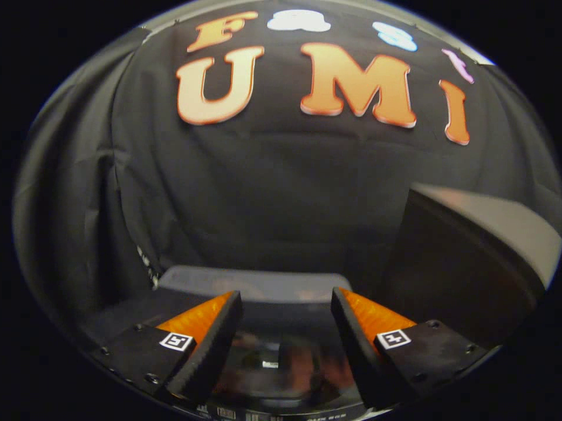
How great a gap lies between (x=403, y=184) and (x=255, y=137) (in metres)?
0.339

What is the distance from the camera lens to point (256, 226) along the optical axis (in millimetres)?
421

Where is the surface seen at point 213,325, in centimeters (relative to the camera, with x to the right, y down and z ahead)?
(-4.0, 7.6, 8.4)

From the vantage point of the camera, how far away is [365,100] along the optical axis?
291 mm

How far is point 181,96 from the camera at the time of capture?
320 millimetres

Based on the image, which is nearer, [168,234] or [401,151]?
[401,151]

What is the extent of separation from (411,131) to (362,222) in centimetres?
27.0

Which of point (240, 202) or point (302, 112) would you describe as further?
point (240, 202)

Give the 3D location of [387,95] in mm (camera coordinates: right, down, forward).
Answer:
(226, -289, 278)

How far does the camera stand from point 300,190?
382 millimetres

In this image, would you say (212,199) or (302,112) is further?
(212,199)

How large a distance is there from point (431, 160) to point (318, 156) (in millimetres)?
279

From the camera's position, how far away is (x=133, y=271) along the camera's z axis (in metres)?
0.466

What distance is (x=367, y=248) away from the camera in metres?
0.414

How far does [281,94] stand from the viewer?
31.1 cm

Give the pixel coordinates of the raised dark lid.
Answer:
(458, 263)

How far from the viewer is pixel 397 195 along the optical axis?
362mm

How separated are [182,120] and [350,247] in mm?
531

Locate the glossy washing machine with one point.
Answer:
(283, 368)
